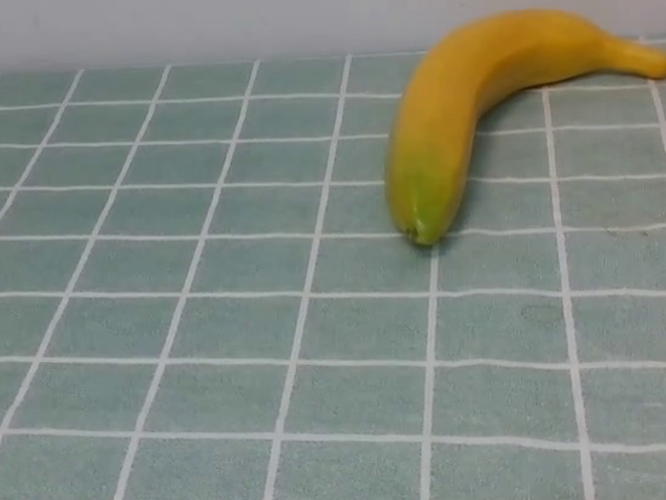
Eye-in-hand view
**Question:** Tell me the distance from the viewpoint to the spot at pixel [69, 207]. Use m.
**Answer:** Approx. 0.461 m.

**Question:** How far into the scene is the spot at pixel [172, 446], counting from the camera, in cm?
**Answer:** Approx. 34.0 cm.

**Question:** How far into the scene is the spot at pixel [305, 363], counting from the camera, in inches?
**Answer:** Approx. 14.5 in.

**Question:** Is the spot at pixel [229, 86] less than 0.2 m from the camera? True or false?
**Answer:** False.

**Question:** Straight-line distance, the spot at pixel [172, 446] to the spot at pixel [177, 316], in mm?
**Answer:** Approx. 67 mm.

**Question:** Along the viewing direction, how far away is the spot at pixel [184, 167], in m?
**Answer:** Approx. 0.482 m.

